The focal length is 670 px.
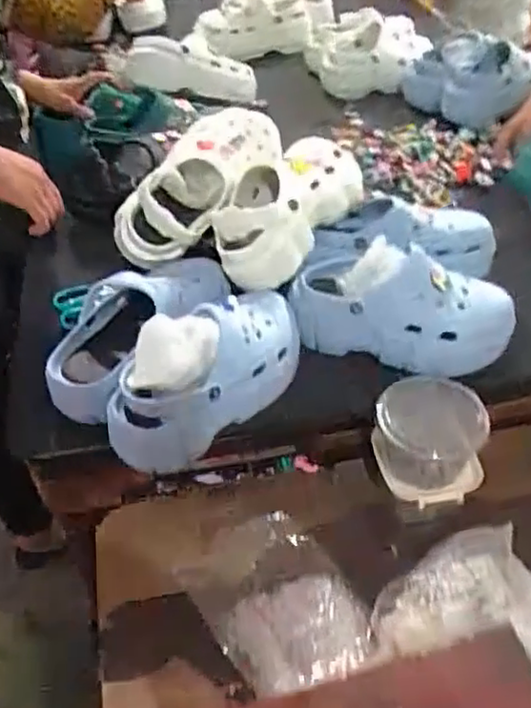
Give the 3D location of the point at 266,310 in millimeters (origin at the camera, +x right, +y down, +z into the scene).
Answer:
(1, -50, 765)

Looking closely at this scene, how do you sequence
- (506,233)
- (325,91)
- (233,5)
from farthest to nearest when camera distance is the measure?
(233,5), (325,91), (506,233)

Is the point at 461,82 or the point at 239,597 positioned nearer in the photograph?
the point at 239,597

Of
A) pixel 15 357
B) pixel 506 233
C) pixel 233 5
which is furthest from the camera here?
pixel 233 5

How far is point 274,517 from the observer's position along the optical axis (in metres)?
0.760

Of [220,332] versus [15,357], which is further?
[15,357]

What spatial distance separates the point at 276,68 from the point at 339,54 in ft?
0.651

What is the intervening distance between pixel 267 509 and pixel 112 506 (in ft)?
0.600

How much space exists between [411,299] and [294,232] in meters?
0.156

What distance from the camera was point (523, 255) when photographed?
96.3 centimetres

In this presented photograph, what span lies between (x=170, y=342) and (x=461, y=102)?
3.000 feet

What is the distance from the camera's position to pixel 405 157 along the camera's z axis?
3.815 ft

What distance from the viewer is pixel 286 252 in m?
0.808

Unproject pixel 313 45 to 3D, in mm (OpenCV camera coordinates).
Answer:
(100, -649, 1414)

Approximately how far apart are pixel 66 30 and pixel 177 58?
1.209ft

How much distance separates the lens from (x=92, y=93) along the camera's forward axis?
1097mm

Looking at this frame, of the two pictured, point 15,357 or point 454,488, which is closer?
point 454,488

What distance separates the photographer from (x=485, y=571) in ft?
2.166

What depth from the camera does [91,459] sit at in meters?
0.738

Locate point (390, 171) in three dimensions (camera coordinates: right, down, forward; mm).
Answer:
(209, -307, 1131)

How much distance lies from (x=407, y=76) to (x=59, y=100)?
0.647 meters

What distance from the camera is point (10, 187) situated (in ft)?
2.581

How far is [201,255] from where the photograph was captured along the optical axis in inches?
32.55
